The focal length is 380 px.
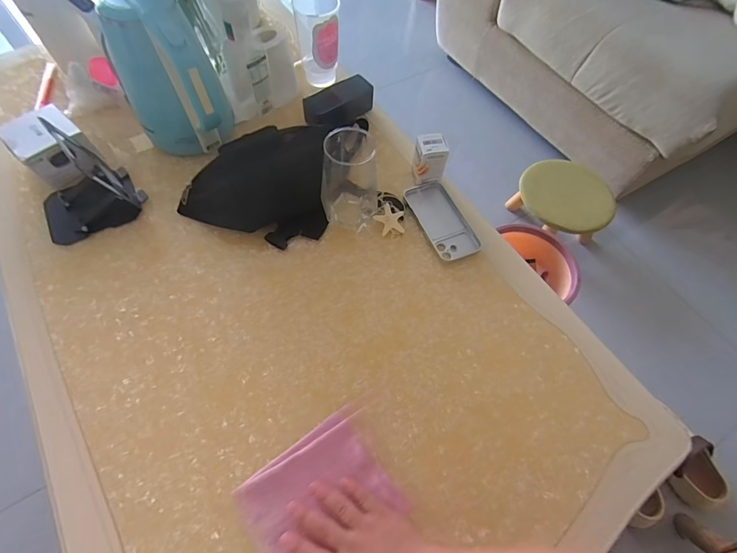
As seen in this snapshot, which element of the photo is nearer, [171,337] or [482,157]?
[171,337]

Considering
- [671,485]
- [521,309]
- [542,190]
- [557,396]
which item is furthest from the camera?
[542,190]

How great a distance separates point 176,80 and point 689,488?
1252 millimetres

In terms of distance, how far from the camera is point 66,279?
23.02 inches

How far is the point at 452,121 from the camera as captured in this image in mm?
1838

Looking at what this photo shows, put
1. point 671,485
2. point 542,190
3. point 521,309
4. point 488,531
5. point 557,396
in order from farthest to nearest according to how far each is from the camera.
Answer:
point 542,190, point 671,485, point 521,309, point 557,396, point 488,531

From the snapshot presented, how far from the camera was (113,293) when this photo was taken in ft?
1.868

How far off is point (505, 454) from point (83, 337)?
23.06 inches

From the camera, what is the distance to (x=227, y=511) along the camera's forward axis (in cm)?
42.7

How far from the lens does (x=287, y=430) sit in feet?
1.546

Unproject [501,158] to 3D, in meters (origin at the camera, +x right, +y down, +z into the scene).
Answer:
(0.599, -0.533, 1.715)

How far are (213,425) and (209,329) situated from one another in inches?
5.17

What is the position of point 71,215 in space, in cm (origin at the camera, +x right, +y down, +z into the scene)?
(-48.5, -10.0, 62.2)

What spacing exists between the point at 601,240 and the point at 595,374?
0.807 metres

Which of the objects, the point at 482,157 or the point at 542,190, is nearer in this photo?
the point at 542,190

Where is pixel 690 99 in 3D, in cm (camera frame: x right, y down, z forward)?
(76.0, -41.7, 89.5)

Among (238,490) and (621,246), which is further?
(621,246)

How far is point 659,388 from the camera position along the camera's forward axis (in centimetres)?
119.6

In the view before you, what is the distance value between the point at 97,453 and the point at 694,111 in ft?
4.388

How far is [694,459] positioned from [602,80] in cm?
104.5

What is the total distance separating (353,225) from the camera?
2.044ft

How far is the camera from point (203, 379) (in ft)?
1.649

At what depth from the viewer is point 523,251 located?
0.934 metres
